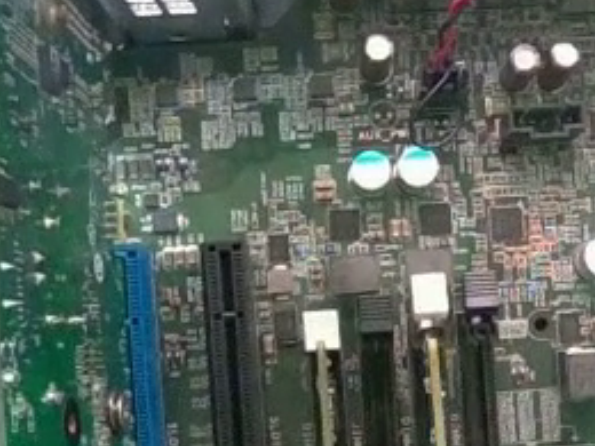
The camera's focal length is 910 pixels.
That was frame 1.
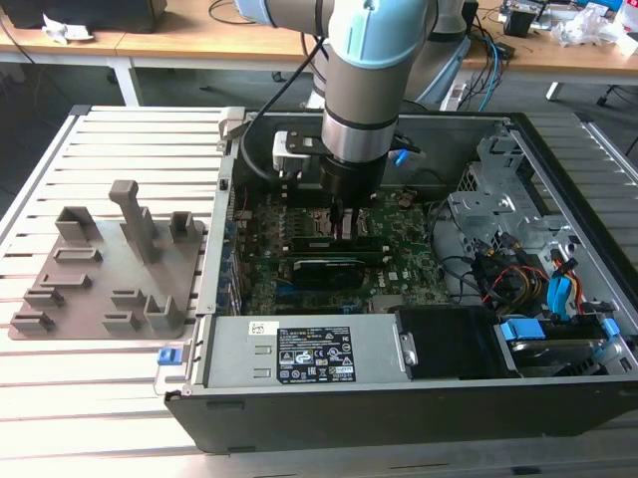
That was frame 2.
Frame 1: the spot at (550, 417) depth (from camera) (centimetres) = 18.0
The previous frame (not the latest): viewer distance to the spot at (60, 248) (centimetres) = 14.4
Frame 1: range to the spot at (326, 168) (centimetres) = 19.1
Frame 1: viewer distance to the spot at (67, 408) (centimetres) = 13.9
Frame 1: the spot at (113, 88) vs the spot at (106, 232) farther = spot at (113, 88)
